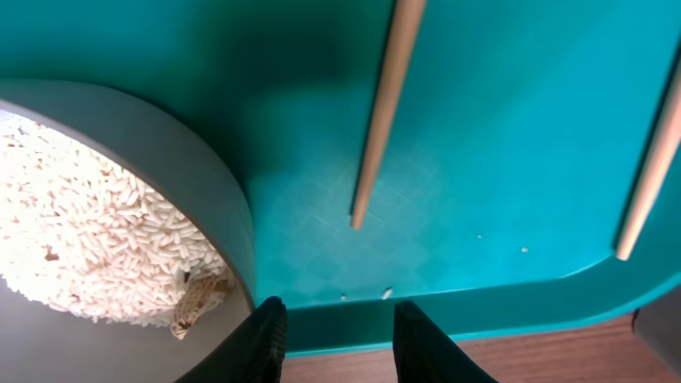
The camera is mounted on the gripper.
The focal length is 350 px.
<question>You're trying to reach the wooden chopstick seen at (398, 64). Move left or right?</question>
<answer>That's right.</answer>
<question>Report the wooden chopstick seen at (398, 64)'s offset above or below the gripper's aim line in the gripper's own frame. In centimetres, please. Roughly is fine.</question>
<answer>It's 6 cm up.</answer>
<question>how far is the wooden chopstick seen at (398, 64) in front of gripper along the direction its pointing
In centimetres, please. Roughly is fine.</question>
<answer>About 3 cm, forward only.</answer>
